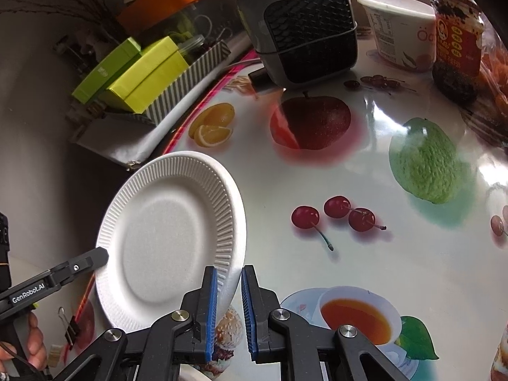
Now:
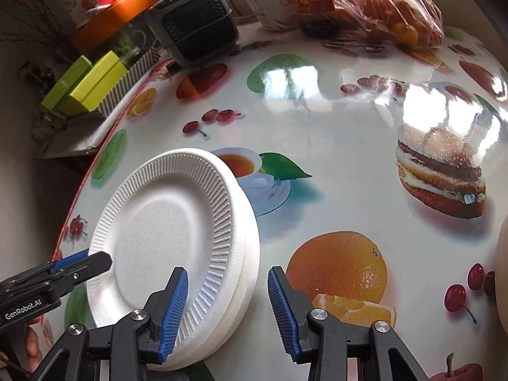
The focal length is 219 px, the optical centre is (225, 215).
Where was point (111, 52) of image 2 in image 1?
[167, 38]
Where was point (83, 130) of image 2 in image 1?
[125, 131]
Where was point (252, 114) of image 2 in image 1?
[400, 236]
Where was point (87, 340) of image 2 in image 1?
on the gripper
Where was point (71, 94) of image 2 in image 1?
[111, 87]
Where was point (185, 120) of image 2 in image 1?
[294, 197]
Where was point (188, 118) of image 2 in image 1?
[300, 195]
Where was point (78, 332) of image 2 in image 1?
on the gripper
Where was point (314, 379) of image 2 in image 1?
on the gripper
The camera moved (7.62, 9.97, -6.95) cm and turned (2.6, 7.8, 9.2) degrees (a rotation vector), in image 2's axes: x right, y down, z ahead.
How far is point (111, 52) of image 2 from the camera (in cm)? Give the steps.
Same point in image 1: (167, 38)
Lens distortion: too large to triangulate
Estimated depth ≈ 35.7 cm
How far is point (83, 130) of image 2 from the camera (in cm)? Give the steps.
Same point in image 1: (125, 131)
Lens distortion: too large to triangulate
Estimated depth ≈ 45.8 cm
